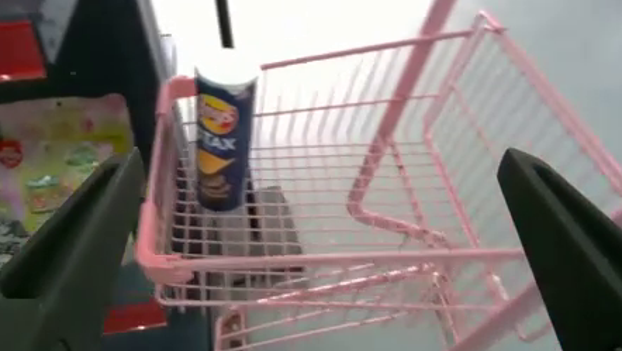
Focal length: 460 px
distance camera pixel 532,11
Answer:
229.7 cm
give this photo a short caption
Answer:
chip canister in a pink wire cart
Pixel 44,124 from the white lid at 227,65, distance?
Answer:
30.7 cm
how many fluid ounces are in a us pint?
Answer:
16 fluid ounces
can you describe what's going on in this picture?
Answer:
a robot's dark gripper fingers frame a pink wire shopping cart with a tall dark blue chip canister in it. on the left there's a dark shelf with some colorful packages, and the floor behind is pale grey. the view is a bit blurry.
